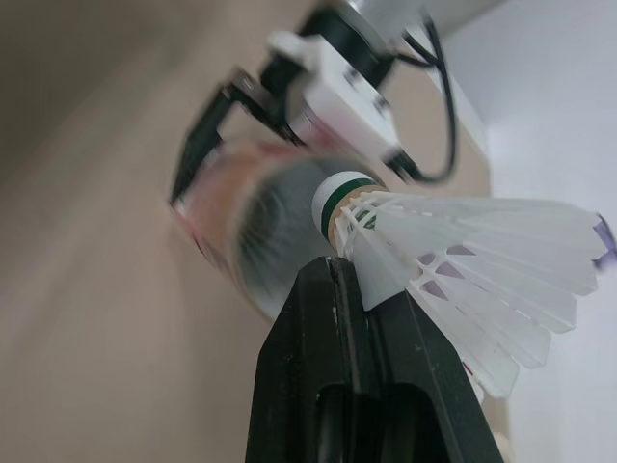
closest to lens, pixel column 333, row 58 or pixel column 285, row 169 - Pixel column 285, row 169
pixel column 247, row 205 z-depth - 0.131 m
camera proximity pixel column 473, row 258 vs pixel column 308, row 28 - Pixel column 473, row 258
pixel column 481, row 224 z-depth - 0.085 m
